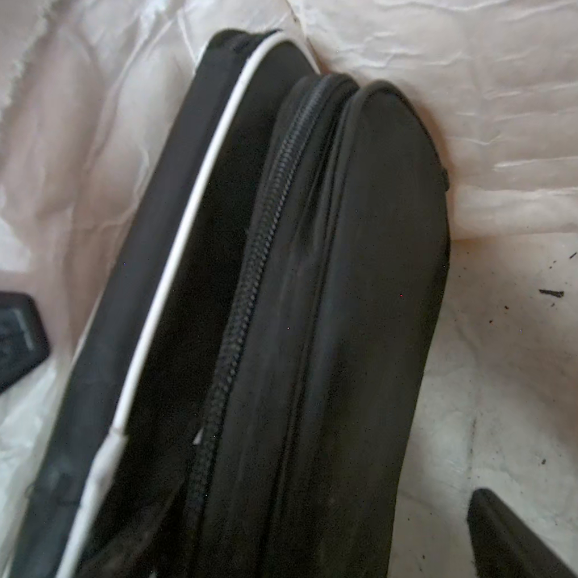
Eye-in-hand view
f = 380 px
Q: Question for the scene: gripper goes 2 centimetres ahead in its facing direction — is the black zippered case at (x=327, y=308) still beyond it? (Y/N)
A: Y
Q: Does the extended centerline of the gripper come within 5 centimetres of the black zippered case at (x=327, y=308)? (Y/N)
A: Y
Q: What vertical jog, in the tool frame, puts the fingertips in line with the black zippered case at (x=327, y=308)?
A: up by 3.7 centimetres
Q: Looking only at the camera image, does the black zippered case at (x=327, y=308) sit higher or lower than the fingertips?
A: higher
